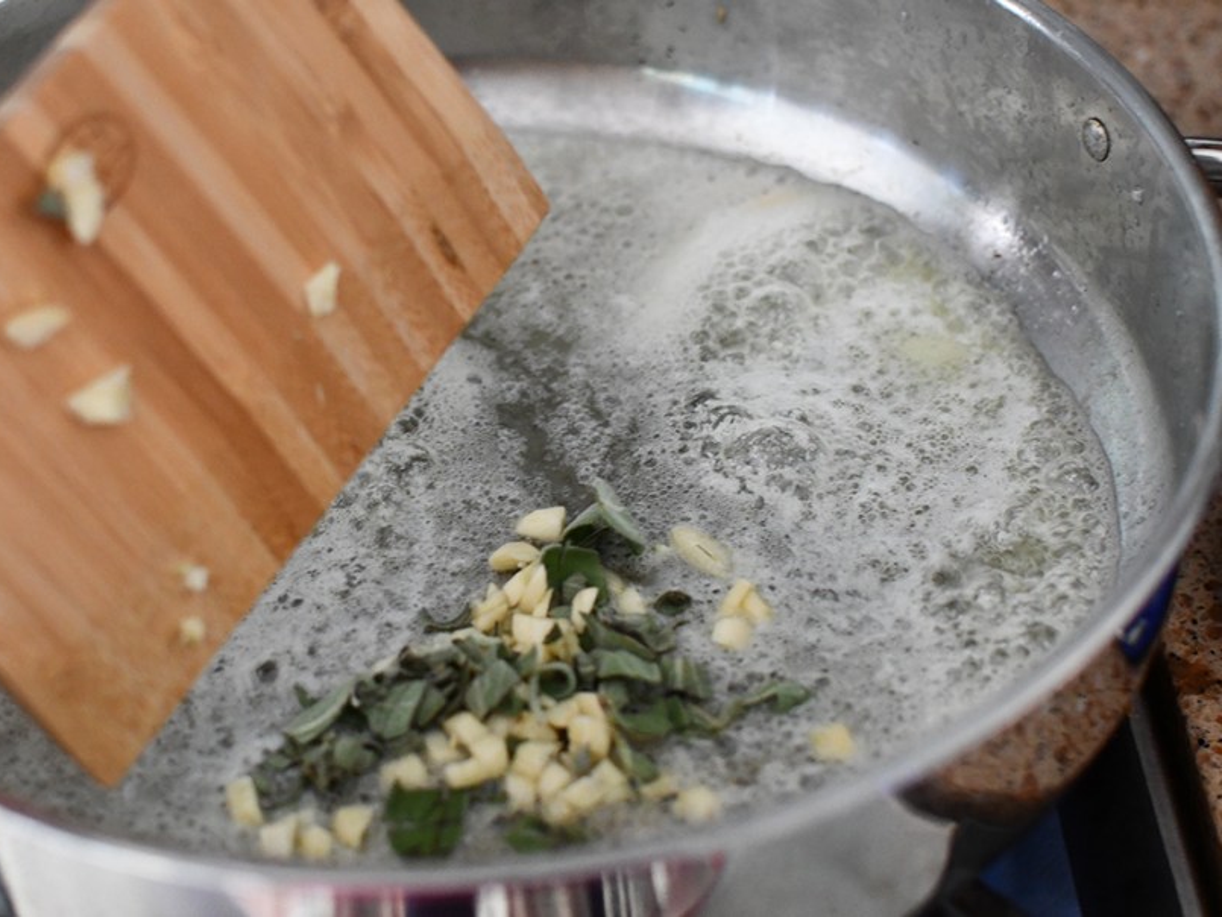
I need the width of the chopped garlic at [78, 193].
Close to 7 millimeters.
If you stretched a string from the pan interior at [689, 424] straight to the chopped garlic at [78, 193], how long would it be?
Straight line: 149 millimeters.
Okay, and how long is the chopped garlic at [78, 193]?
Roughly 15 millimeters at its longest.
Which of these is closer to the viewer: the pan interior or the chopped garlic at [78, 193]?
The chopped garlic is closer.
